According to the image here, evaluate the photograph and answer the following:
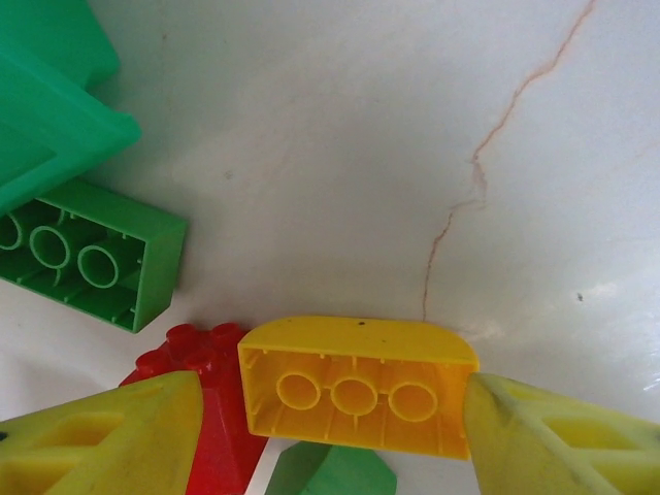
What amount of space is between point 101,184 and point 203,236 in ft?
0.125

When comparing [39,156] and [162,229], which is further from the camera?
[162,229]

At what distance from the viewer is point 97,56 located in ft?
0.353

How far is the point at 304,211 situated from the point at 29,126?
0.068 m

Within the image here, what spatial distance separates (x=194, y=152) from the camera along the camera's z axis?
4.79 inches

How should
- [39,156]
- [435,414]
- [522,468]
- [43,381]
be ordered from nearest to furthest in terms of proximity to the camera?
[522,468] < [39,156] < [435,414] < [43,381]

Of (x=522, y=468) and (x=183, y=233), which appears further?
(x=183, y=233)

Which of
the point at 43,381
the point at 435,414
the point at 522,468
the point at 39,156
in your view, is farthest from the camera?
the point at 43,381

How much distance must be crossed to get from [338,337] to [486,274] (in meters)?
0.046

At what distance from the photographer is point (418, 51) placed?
102mm

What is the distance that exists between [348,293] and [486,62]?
2.89 inches

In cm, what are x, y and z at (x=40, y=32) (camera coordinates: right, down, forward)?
(-6.5, -4.8, 9.0)

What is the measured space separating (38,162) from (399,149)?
89mm

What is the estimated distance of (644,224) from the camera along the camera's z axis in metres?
0.103

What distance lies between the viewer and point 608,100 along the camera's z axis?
0.317 feet

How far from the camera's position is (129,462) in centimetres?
6.3

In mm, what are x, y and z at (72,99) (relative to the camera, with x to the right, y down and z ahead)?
(-52, -30, 81)

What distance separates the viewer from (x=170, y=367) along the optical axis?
0.396ft

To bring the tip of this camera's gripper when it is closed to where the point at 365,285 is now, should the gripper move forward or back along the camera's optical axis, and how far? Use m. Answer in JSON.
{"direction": "forward", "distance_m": 0.030}

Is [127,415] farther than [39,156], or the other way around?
[39,156]

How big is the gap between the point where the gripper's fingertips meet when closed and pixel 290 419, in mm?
33

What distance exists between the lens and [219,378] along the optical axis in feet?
0.381

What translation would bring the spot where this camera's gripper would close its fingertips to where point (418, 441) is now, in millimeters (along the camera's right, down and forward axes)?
(24, 21, 20)

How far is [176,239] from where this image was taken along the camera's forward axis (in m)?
0.123

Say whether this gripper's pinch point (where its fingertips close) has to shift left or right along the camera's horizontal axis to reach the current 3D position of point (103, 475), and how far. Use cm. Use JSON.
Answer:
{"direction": "left", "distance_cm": 3.3}

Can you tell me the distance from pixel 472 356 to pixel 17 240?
0.439 ft

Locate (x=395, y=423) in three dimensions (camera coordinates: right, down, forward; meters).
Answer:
(0.020, 0.051, 0.117)
